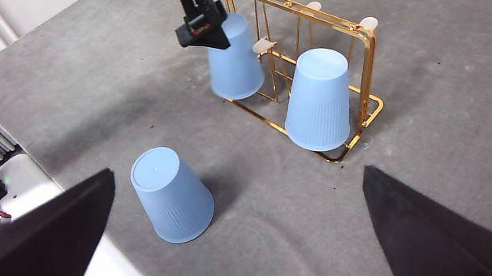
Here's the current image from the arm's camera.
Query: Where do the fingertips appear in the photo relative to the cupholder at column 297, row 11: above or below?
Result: The fingertips appear below the cupholder at column 297, row 11 in the photo.
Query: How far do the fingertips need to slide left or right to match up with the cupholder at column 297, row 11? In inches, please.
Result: The left/right displacement of the cupholder at column 297, row 11 relative to the tool tip is 2.7 in to the right.
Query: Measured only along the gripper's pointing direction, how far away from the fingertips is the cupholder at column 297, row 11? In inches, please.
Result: To be level with the cupholder at column 297, row 11, the gripper must still advance 13.2 in.
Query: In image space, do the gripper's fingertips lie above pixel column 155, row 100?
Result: No.
